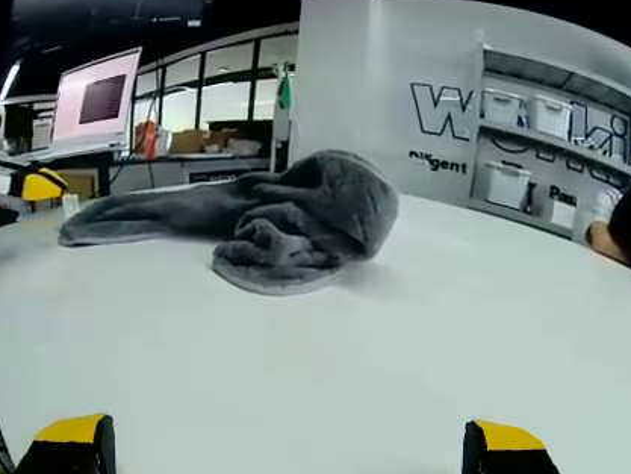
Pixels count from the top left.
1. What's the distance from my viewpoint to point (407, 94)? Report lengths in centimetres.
From the lens, point (407, 94) is about 242.2 centimetres away.
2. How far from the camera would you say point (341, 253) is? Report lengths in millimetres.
The camera sees point (341, 253) at a depth of 305 millimetres.
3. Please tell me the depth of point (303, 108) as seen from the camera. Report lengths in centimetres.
The distance from the camera to point (303, 108) is 275.7 centimetres.
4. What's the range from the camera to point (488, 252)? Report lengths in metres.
Relative to the camera, point (488, 252) sits at a depth of 0.491 metres.
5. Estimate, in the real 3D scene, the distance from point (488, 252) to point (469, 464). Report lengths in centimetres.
Point (488, 252) and point (469, 464) sit about 48.5 centimetres from each other.
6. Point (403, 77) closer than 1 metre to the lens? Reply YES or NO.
NO
